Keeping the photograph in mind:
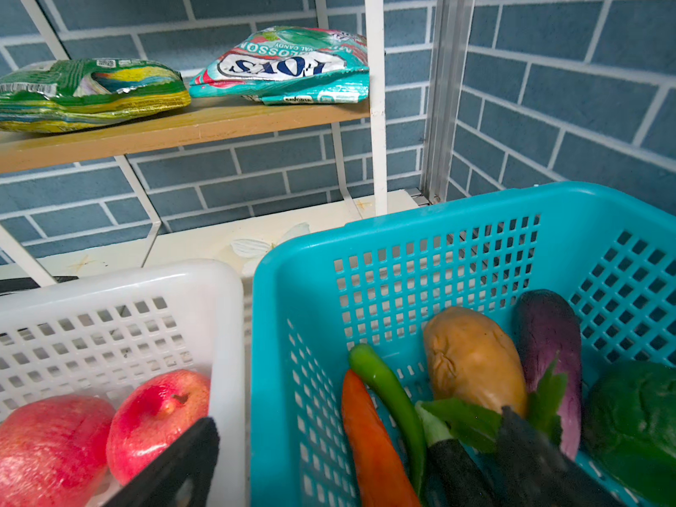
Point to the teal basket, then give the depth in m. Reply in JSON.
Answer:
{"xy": [422, 228], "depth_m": 0.202}

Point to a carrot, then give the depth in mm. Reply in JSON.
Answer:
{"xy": [374, 448], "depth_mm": 162}

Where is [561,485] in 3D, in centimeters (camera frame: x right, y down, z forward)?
(5.0, 4.9, 5.9)

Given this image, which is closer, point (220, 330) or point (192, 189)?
point (220, 330)

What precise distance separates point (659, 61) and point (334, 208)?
33.8 cm

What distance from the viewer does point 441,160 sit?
0.46m

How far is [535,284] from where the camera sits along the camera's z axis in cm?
23.7

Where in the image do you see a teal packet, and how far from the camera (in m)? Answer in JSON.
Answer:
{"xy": [290, 66], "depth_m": 0.219}

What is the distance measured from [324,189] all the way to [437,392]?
35.6 cm

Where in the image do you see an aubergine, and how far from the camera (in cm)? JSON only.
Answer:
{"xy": [550, 342], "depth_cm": 18.3}

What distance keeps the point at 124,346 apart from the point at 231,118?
0.16 m

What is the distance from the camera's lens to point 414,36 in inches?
15.13

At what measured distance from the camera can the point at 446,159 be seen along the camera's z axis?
0.45 m

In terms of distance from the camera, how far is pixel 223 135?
212 millimetres

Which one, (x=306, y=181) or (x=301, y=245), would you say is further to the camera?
(x=306, y=181)

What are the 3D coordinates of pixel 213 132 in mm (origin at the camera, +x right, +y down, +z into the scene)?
(-87, -79, 209)

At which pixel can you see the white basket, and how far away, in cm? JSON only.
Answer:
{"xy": [93, 289], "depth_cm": 17.6}

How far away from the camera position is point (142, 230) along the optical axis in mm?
444

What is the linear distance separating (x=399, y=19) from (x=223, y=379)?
1.421ft

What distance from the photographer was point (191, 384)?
6.77 inches

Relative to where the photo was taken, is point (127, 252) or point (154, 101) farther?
point (127, 252)

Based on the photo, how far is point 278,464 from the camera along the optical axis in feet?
0.31

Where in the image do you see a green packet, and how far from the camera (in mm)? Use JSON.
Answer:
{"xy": [71, 92], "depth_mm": 199}
